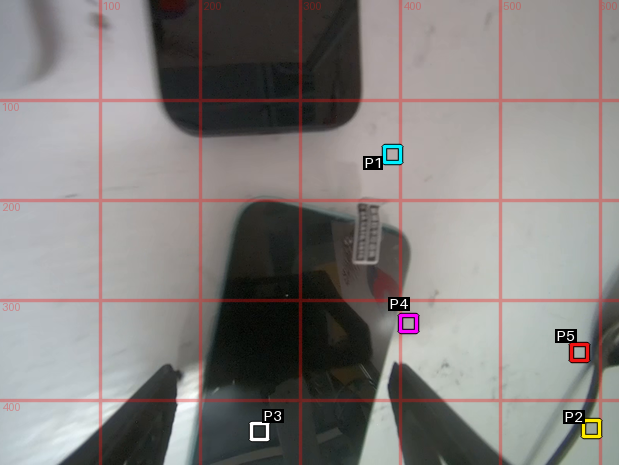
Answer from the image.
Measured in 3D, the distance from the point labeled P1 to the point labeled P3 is 11.9 cm.
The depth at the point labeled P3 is 10.4 cm.
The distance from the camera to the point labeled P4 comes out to 12.7 cm.
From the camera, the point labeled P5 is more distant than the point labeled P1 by 5.0 cm.
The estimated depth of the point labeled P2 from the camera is 17.5 cm.
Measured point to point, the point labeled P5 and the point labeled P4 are 11.6 cm apart.
